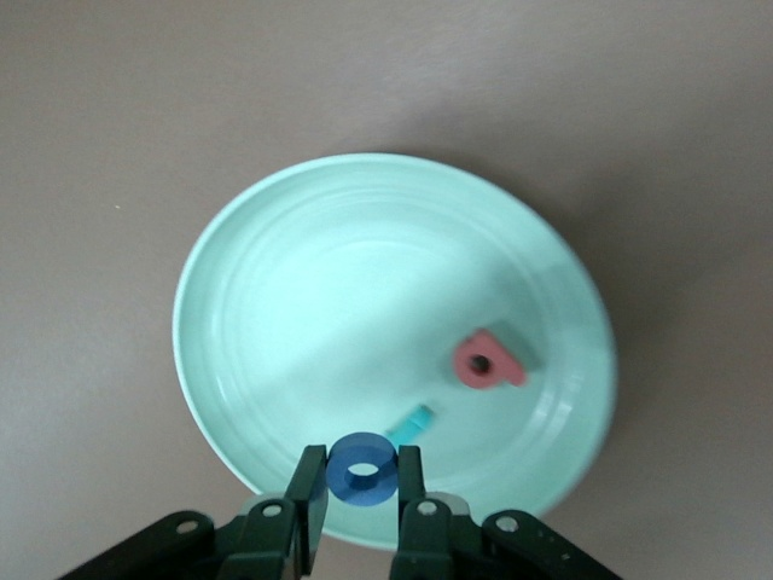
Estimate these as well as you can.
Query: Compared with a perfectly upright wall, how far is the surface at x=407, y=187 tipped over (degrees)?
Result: 54°
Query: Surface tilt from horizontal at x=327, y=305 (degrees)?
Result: 1°
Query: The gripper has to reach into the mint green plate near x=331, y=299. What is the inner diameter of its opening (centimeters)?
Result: 18.3 cm
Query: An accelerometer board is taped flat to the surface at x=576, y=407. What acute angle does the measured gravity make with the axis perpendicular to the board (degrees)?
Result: 32°
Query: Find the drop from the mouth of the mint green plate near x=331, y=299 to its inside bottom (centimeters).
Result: 2.1 cm
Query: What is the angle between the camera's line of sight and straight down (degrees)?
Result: 22°
